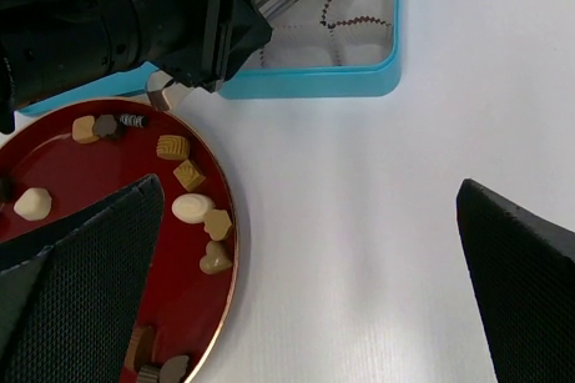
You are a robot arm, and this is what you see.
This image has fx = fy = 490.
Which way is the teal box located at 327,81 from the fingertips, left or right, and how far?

Right: 0.4in

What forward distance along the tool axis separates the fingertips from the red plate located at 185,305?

2.8in

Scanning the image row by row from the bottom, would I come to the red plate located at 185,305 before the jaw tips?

Yes

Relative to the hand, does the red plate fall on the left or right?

Left

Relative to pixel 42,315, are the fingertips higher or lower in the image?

Higher

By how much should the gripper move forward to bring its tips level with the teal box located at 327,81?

8.7in

